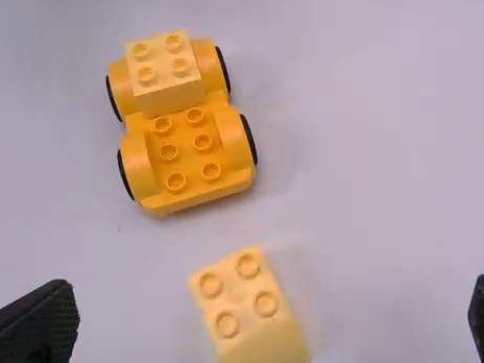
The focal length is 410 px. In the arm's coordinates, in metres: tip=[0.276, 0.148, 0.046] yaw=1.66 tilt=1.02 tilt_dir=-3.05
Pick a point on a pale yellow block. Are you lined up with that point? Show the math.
Pale yellow block: at (255, 331)
Going straight down, the gripper lands at: (274, 340)
Offset right in the image ≈ -0.008 m
Offset up in the image ≈ 0.003 m
Image right, in the arm's axes = (cos(yaw), sin(yaw)) = (cos(1.66), sin(1.66)) = (-0.089, 0.996)
Image up, in the arm's axes = (-sin(yaw), cos(yaw)) = (-0.996, -0.089)
Move = offset right * image right + offset up * image up = -0.008 * (-0.089, 0.996) + 0.003 * (-0.996, -0.089) = (-0.002, -0.008) m
Target = tip + move = (0.276, 0.148) + (-0.002, -0.008) = (0.274, 0.140) m
Length of the move = sqrt((-0.002)^2 + (-0.008)^2) = 0.008 m
Lined up (within 0.02 m)? 0.008 < 0.02, so yes
